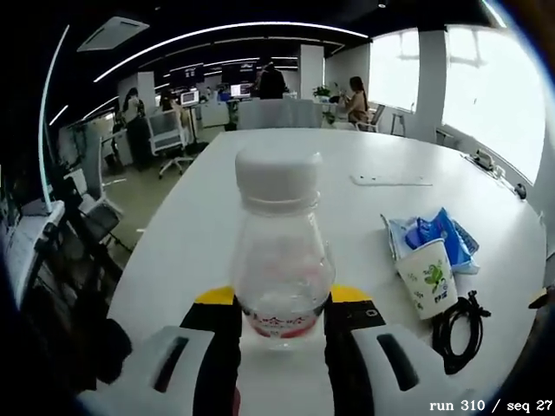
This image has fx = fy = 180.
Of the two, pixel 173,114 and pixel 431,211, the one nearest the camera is pixel 431,211.
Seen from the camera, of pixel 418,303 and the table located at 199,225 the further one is the table located at 199,225.
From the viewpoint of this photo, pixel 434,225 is 24.6 cm away.
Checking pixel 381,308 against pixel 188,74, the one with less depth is pixel 381,308.
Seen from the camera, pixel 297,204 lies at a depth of 6.0 cm.
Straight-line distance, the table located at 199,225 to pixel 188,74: 330.9 cm.
